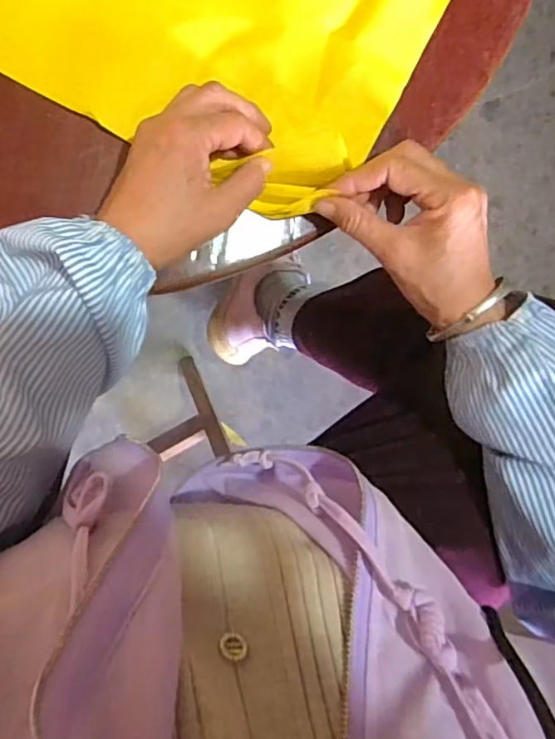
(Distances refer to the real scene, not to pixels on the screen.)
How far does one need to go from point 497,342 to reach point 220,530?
0.201m

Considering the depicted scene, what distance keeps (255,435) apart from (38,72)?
67.3 cm

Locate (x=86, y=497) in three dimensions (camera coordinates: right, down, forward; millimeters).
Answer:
(-87, 53, 255)

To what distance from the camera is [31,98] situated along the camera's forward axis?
1.118 feet

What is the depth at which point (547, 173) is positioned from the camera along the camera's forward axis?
0.999 metres

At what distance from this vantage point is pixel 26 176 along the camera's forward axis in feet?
1.163

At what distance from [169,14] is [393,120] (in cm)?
17.7

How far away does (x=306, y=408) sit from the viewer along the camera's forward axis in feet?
3.096

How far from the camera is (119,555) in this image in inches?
8.91

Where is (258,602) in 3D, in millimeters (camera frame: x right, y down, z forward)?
(-11, 93, 256)

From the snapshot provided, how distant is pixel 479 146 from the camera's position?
0.964 meters

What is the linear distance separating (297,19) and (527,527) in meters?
0.363

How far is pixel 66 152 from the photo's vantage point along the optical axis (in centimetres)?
35.5

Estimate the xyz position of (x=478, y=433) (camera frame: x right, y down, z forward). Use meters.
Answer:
(0.119, 0.033, 0.376)

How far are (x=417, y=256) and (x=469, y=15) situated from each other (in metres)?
0.206

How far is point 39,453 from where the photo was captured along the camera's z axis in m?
0.288

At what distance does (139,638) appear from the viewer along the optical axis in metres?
0.208

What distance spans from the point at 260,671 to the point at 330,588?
44mm
